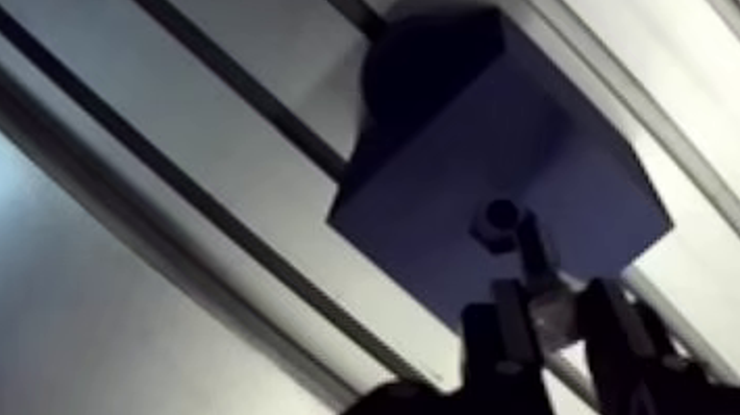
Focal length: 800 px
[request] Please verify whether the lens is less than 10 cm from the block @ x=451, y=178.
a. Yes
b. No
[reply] b. No
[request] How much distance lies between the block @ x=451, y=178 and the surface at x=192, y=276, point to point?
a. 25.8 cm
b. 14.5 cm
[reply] b. 14.5 cm
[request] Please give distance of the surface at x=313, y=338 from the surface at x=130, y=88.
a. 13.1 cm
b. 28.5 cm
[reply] a. 13.1 cm
